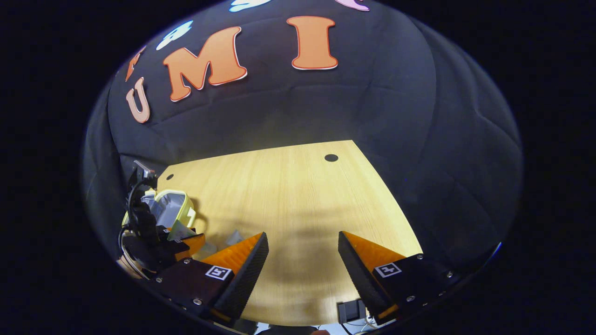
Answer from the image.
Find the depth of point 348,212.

37.6 cm

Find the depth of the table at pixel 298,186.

48.3 cm

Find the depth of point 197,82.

38.1 cm

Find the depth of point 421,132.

46.2 cm

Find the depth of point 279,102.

52.5 cm

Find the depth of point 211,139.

63.1 cm

